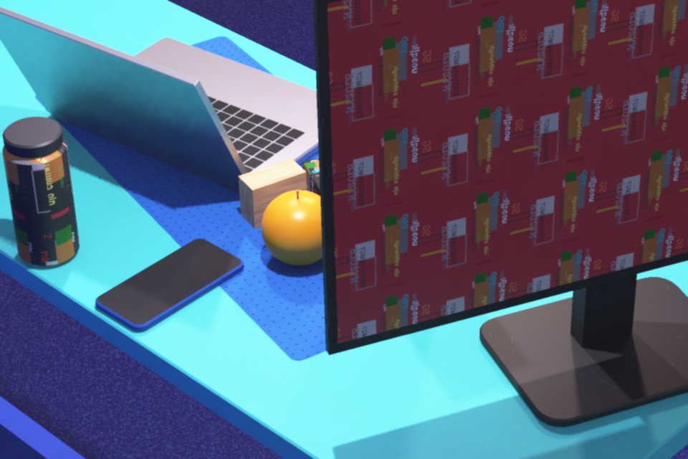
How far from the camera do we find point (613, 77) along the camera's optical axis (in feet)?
5.177

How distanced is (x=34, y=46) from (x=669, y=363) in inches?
30.84

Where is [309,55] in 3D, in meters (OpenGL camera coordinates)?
(-0.075, 0.381, -3.963)

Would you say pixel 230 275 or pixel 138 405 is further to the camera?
pixel 138 405

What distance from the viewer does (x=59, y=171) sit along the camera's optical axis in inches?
72.70

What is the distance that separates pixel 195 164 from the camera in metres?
2.022

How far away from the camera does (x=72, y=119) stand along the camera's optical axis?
2127 mm

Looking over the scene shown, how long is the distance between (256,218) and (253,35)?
7.024 ft

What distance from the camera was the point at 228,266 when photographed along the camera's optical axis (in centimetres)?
188.5

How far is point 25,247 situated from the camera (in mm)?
1892

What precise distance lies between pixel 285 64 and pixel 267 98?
0.107 meters

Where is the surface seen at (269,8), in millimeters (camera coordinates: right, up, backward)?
(-172, 506, -4146)

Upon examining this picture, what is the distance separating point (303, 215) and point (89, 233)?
0.256m

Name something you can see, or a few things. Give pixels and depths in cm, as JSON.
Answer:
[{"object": "phone", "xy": [169, 284], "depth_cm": 186.2}, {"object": "laptop", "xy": [167, 100], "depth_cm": 191.7}]

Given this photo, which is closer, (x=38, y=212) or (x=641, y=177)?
(x=641, y=177)

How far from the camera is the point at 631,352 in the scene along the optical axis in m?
1.751

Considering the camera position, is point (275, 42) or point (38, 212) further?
point (275, 42)

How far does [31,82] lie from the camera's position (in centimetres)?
210.5
